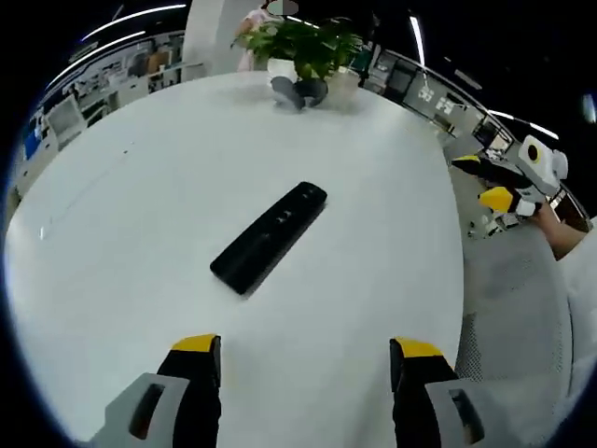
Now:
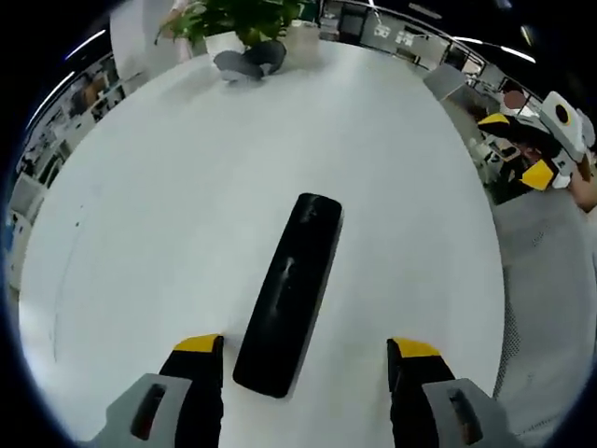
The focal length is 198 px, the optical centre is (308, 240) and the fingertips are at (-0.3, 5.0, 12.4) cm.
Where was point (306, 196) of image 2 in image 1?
[306, 183]
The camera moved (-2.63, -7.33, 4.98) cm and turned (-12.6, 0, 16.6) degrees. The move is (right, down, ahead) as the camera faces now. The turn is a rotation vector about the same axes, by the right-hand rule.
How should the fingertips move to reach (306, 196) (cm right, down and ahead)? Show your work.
Match in image 1: (306, 183)
Lens distortion: small
With the camera's turn undone = (306, 183) rotated by (12.6, 0, -16.6) degrees = (281, 136)
Shift in y = 136 - 196 = -60 px
Pixels from centre = 136 - 240 = -104 px
Depth = (focal length × move down - pixels from centre × move ahead) / shift = (198 × (-7.33) - (-104) × 4.98) / (-60) = (-1451.34 - (-517.92)) / (-60) = -933.42 / (-60) = 15.6 cm
Right of the camera = (x - centre x) × depth / focal length = (306 - 308) × 15.6 / 198 = -0.2 cm
Down from the camera = (y - centre y) × depth / focal length = (196 - 240) × 15.6 / 198 = -3.5 cm
Offset = (right, down, depth) - fingertips = (-0.2, -3.5, 15.6) - (-0.3, 5.0, 12.4) = (0.1, -8.5, 3.2) cm
Would closing now pinch that exact spot? no
